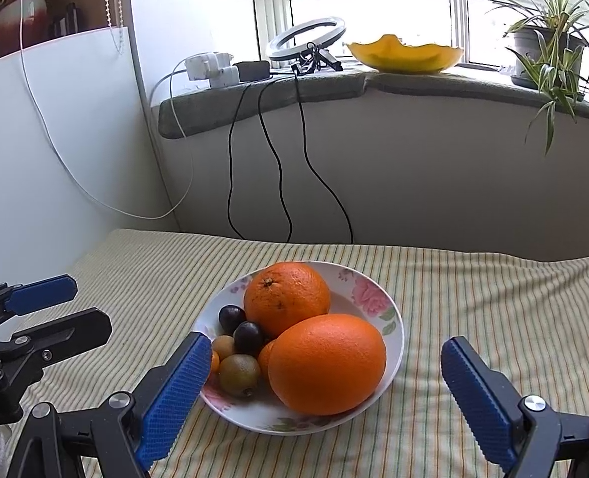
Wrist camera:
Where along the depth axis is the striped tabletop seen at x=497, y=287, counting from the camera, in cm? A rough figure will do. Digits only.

27

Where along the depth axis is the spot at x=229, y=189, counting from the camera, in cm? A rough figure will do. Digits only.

58

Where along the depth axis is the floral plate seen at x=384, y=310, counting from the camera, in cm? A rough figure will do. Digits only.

25

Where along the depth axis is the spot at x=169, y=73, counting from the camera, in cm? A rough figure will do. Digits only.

61

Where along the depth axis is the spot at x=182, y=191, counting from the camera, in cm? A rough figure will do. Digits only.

64

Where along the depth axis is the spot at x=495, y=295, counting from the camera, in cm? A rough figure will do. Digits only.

27

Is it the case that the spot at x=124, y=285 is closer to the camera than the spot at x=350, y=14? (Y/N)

Y

